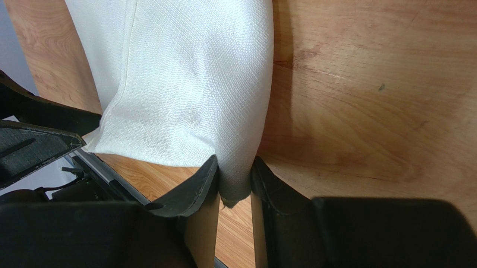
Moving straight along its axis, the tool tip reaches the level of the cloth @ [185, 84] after 5 cm.
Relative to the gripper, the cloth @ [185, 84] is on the left.
